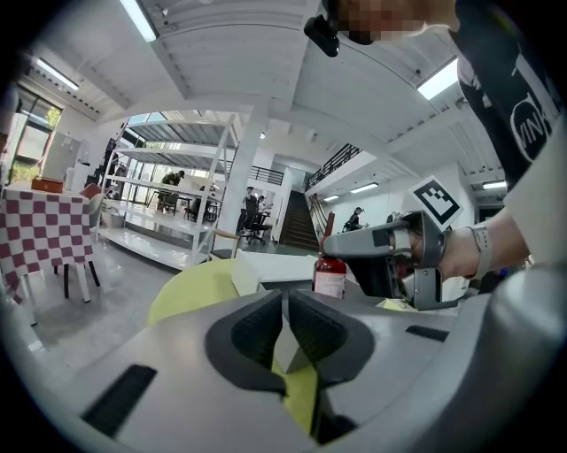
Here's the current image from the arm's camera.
[request] Which is closer to the camera if you compare point (223, 232) and the bottle near (329, 273)?
(A) point (223, 232)
(B) the bottle near (329, 273)
[reply] (B)
[request] Checking: how far is point (252, 223) from my camera right now?
(A) 3.00 m
(B) 1.54 m
[reply] (A)
[request] Report the point-to-point distance between point (252, 223) and the bottle near (329, 273).
(A) 2.95 m
(B) 5.31 m
(C) 9.54 m
[reply] (A)
[request] Is point (218, 153) or point (275, 114) the nearer one?
(A) point (218, 153)
(B) point (275, 114)
[reply] (A)
